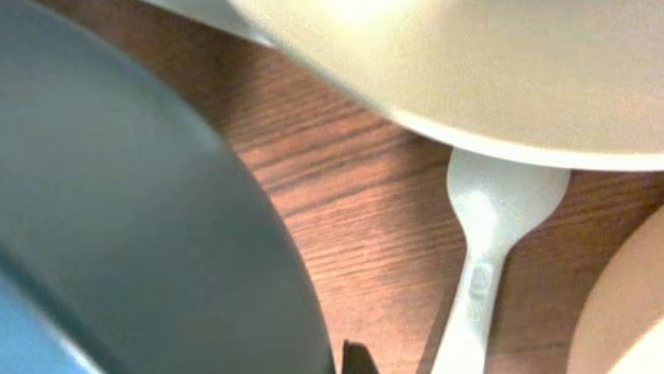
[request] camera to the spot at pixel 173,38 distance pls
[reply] The z-distance from the camera to the spot at pixel 173,38 is 160 mm.
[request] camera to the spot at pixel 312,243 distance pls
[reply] The z-distance from the camera to the spot at pixel 312,243 is 175 mm.
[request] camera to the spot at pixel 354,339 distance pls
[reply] The z-distance from the camera to the spot at pixel 354,339 is 187 mm.
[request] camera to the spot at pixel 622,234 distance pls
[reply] The z-distance from the camera to the spot at pixel 622,234 is 145 mm.
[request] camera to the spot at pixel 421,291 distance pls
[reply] The z-distance from the camera to the spot at pixel 421,291 is 171 mm.
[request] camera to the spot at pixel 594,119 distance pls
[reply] The z-distance from the camera to the spot at pixel 594,119 is 85 mm.
